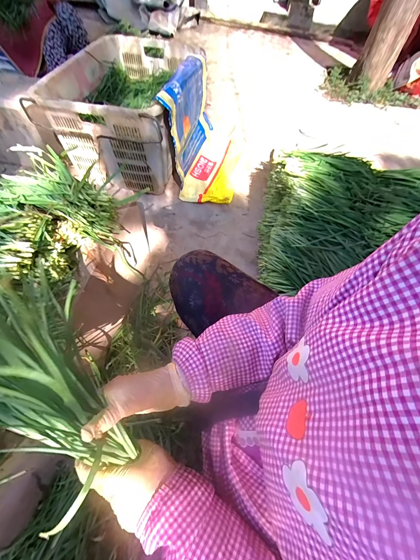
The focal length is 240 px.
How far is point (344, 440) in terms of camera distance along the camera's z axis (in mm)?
159

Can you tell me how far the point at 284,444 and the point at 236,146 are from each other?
4.383 ft

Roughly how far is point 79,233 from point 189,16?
2301mm

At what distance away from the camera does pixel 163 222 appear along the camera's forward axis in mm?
1037

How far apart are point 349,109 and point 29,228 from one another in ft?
7.66

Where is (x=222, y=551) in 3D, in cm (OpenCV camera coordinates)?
(1.3, 27.3, 24.5)

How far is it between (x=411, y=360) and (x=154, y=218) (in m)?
1.02

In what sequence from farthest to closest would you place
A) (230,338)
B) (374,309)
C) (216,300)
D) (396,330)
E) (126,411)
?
1. (216,300)
2. (230,338)
3. (126,411)
4. (374,309)
5. (396,330)

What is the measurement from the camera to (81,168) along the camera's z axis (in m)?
1.05

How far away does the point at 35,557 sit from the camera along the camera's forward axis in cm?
45.2

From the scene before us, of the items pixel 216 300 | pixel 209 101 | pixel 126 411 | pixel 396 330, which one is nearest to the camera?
pixel 396 330

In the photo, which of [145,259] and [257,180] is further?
[257,180]

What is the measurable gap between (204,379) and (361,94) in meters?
2.56

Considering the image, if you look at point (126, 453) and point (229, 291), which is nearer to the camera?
point (126, 453)

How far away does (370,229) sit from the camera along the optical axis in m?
0.76

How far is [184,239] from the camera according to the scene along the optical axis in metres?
1.00

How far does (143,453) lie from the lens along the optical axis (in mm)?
309

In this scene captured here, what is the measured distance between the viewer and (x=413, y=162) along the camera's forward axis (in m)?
1.32

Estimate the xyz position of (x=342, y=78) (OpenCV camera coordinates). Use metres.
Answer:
(1.145, -1.738, 2.105)

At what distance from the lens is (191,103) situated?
954 mm

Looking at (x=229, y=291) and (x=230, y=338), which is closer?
(x=230, y=338)

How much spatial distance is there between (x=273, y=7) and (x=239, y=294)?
2024mm

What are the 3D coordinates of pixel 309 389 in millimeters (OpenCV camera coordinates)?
(89, 98, 218)
